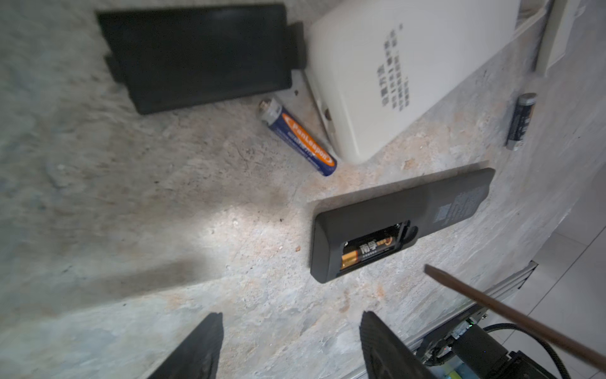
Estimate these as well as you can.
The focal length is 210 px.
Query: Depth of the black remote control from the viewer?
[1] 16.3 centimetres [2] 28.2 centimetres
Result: 1
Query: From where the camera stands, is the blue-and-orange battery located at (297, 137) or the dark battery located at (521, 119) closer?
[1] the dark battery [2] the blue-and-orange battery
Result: 2
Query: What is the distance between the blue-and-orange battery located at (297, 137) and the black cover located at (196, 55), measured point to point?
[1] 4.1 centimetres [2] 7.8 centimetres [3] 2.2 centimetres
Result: 1
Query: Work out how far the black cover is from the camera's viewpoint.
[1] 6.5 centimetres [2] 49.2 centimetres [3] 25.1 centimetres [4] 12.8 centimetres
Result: 1
